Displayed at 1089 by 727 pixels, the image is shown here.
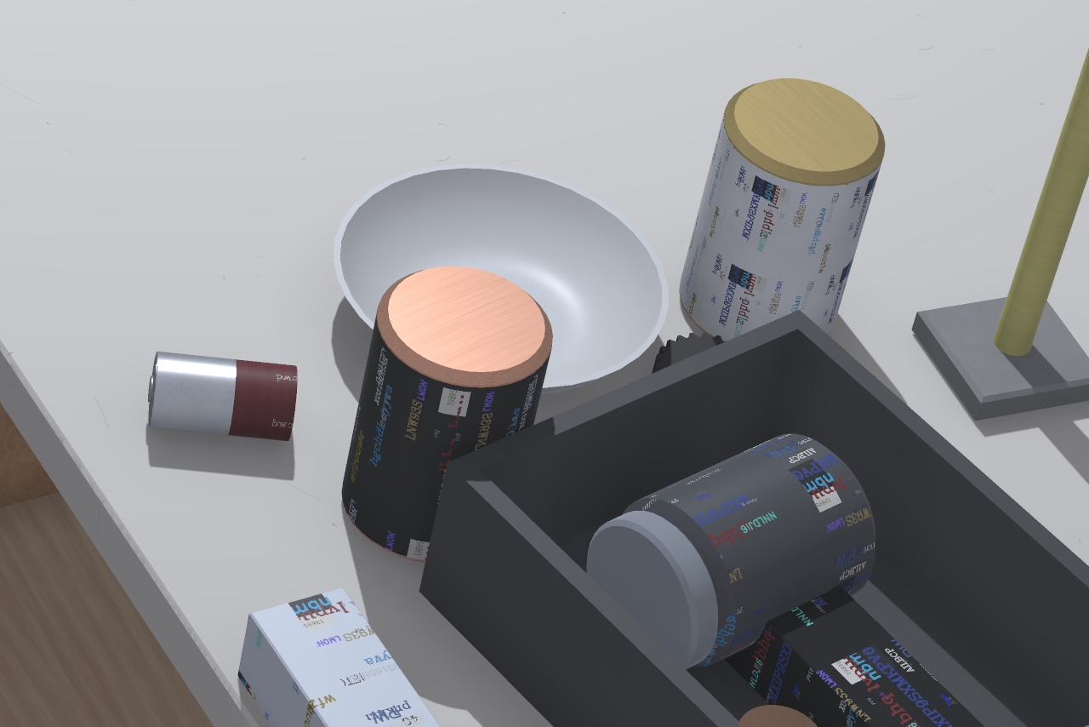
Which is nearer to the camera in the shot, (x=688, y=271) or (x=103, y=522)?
(x=103, y=522)

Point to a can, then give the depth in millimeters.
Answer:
(781, 208), 1888 millimeters

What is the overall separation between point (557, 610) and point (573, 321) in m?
0.249

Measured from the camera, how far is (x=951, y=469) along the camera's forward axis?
5.910 feet

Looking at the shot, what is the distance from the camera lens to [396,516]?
1.790m

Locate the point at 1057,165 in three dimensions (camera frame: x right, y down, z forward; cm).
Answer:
(22.8, -8.8, 188.9)

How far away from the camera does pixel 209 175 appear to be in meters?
1.976

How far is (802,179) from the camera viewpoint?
6.159 feet

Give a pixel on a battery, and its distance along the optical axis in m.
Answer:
[222, 396], 1.823 m

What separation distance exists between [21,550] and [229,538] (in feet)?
3.036

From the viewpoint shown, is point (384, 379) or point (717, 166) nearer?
point (384, 379)

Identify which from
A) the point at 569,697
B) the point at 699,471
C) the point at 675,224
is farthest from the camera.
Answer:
the point at 675,224

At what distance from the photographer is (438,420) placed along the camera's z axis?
1750 millimetres

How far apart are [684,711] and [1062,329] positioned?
15.25 inches

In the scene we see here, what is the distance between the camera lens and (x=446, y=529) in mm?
1763

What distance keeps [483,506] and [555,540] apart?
3.75 inches

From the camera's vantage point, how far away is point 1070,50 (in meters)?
2.173

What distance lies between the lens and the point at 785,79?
1.925 m

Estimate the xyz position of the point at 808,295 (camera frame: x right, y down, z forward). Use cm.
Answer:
(12.0, -3.1, 192.5)
